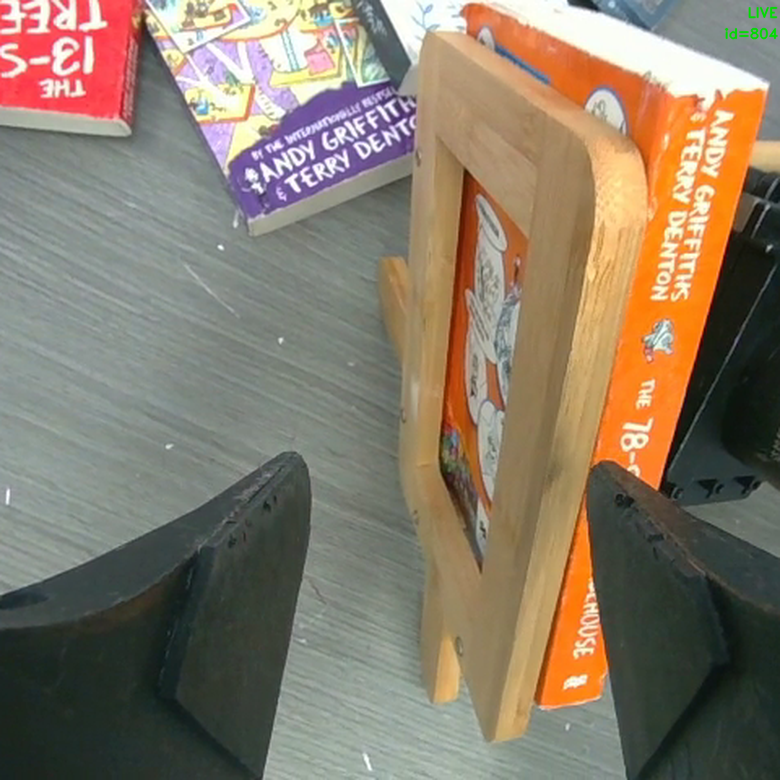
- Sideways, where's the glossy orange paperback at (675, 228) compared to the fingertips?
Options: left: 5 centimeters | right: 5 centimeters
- right: 5 centimeters
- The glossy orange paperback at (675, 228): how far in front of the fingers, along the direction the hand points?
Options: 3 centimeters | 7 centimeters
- 3 centimeters
